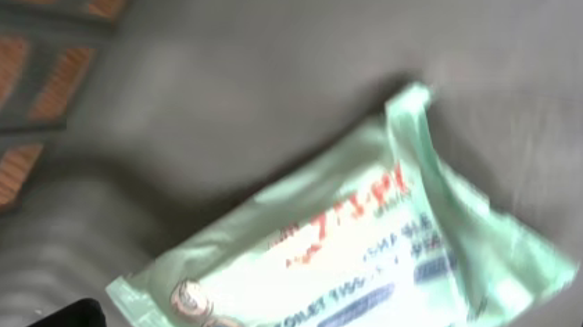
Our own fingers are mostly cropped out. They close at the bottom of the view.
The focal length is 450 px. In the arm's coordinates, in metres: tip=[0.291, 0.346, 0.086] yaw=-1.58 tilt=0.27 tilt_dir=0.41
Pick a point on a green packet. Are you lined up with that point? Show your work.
Green packet: pixel (365, 268)
Where the gripper would land: (348, 245)
Error right in the image ≈ 0.005 m
Error up in the image ≈ -0.008 m
Image right, in the arm's axes = (cos(yaw), sin(yaw)) = (cos(-1.58), sin(-1.58)) = (-0.009, -1.000)
Image up, in the arm's axes = (-sin(yaw), cos(yaw)) = (1.000, -0.009)
Move = error right × image right + error up × image up = 0.005 × (-0.009, -1.000) + (-0.008) × (1.000, -0.009) = (-0.008, -0.005) m
Goal = tip + move = (0.291, 0.346) + (-0.008, -0.005) = (0.283, 0.341) m
Distance to move = √((-0.008)² + (-0.005)²) = 0.009 m
Lined up (within 0.02 m)? 0.009 < 0.02, so yes
